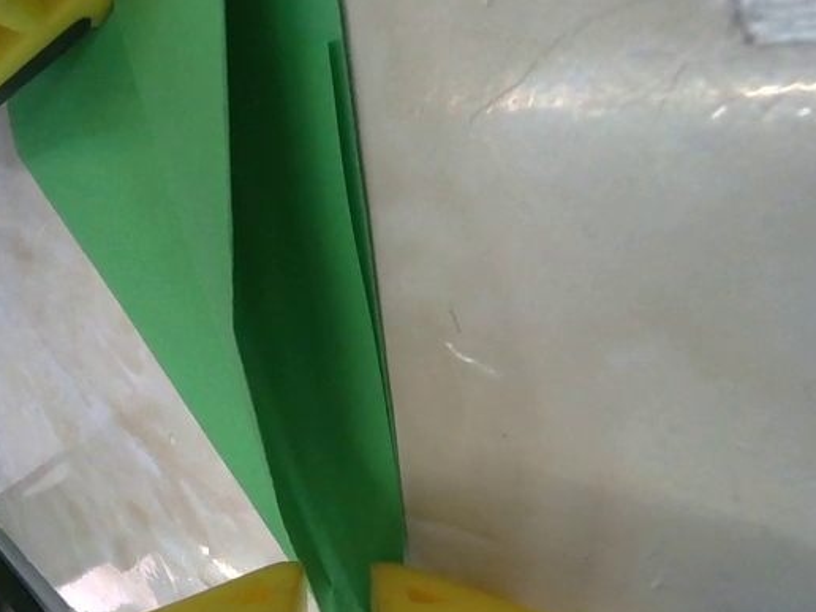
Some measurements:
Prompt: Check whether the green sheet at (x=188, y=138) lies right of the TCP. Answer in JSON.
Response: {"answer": false}

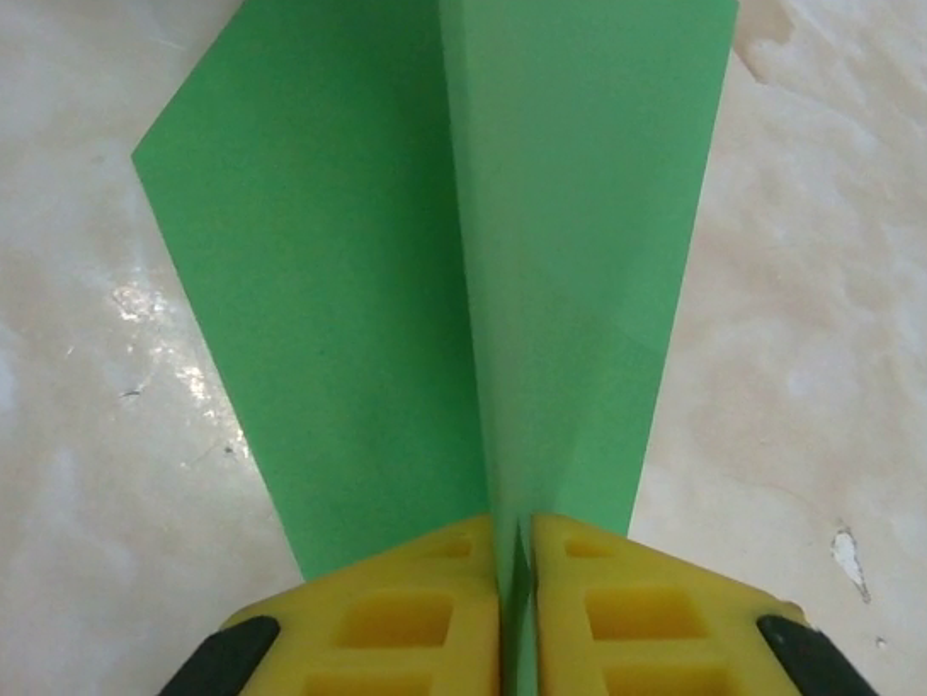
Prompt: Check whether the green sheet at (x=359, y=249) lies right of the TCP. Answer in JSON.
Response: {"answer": false}

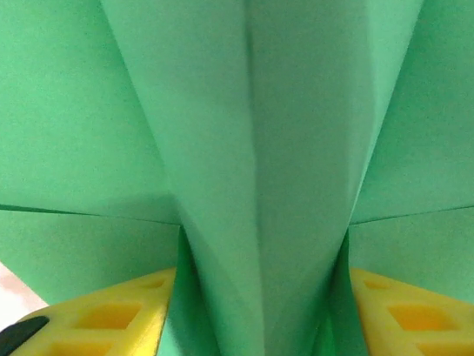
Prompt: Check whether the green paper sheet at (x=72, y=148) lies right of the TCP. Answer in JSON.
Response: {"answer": false}

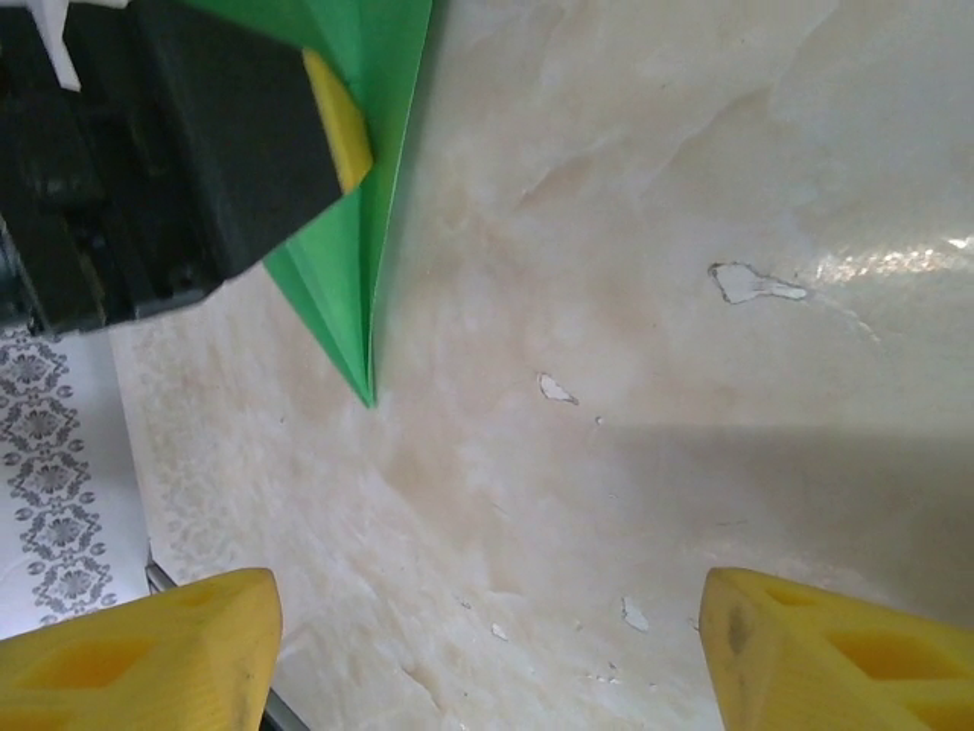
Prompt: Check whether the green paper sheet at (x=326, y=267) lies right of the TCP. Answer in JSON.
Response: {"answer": false}

